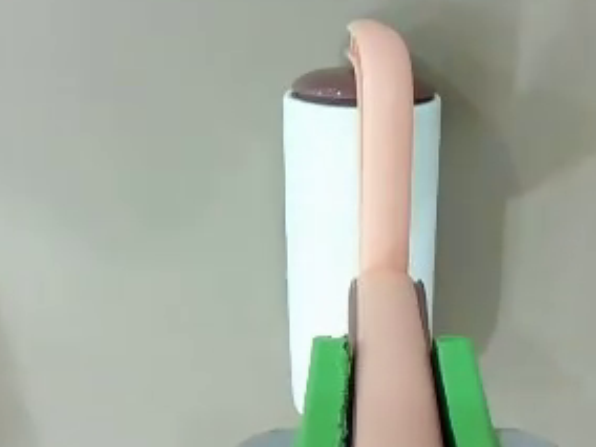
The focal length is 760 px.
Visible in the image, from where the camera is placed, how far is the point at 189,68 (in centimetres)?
26.6

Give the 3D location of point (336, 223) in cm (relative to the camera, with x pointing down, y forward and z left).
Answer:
(0.0, 19.3, -1.0)

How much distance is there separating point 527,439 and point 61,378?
288 mm

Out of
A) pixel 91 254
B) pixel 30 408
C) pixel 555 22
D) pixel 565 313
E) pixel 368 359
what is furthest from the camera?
pixel 30 408

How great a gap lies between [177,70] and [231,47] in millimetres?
25

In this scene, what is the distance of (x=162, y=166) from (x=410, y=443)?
0.192 metres

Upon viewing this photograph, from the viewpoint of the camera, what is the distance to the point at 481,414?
120 mm

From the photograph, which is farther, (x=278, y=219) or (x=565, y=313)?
(x=278, y=219)

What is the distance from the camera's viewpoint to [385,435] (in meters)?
0.117

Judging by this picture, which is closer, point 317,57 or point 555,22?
point 555,22

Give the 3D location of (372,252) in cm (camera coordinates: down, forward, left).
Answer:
(0.6, 16.6, -1.6)

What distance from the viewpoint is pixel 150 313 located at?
1.030ft

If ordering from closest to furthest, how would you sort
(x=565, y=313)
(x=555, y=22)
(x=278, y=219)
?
(x=555, y=22) < (x=565, y=313) < (x=278, y=219)

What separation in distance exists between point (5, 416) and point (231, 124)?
0.238 metres

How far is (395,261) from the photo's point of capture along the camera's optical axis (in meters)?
0.165

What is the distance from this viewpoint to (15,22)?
0.298 m

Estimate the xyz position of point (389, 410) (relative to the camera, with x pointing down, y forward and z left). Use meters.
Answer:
(0.031, 0.123, -0.015)

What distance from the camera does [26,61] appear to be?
303 millimetres

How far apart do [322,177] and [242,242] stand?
0.308 ft

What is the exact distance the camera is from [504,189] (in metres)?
0.229

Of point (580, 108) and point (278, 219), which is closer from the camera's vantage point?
point (580, 108)

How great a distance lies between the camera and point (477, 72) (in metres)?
0.220

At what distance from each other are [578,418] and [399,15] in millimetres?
148
